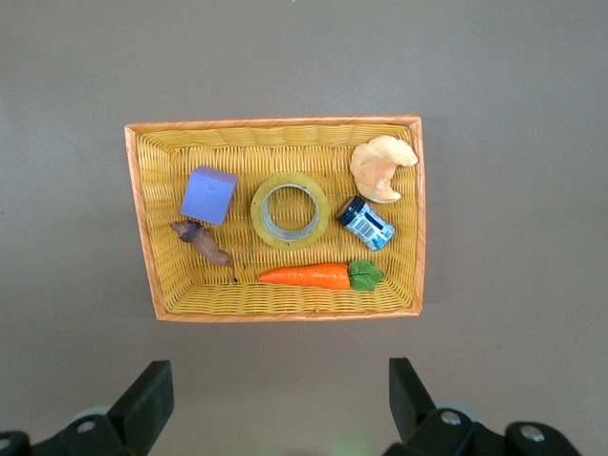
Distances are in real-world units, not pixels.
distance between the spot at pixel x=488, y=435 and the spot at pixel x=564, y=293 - 0.609 m
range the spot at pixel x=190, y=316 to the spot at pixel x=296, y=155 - 0.284 m
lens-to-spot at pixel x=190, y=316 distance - 0.540 m
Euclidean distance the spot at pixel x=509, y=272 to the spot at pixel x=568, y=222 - 0.117 m
